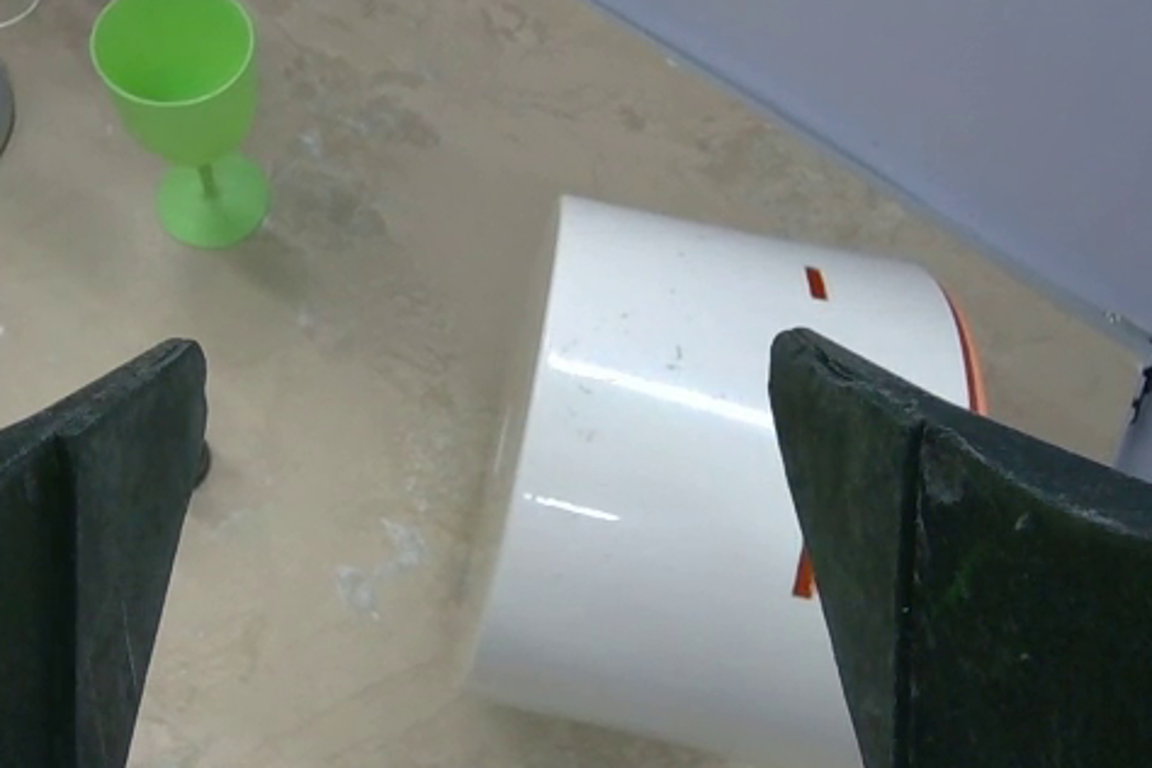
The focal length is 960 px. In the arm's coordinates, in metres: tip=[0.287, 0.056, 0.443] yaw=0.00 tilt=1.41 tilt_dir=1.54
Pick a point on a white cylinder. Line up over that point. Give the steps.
White cylinder: at (650, 601)
Spot straight below the gripper: (391, 654)
Gap right in the picture: about 0.083 m
Gap up in the picture: about -0.005 m (as if seen from straight overhead; perspective puts the point's pixel above the landing spot)
Picture right, in the arm's axes = (cos(yaw), sin(yaw)) = (cos(0.00), sin(0.00)) = (1.000, 0.000)
Picture up, in the arm's axes = (-sin(yaw), cos(yaw)) = (0.000, 1.000)
Move = gap right * picture right + gap up * picture up = 0.083 * (1.000, 0.000) + (-0.005) * (0.000, 1.000) = (0.083, -0.005) m
Target = tip + move = (0.287, 0.056) + (0.083, -0.005) = (0.370, 0.051) m
Length of the move = sqrt(0.083^2 + (-0.005)^2) = 0.083 m
Lined up before moving (within 0.02 m)? 0.083 >= 0.02, so no
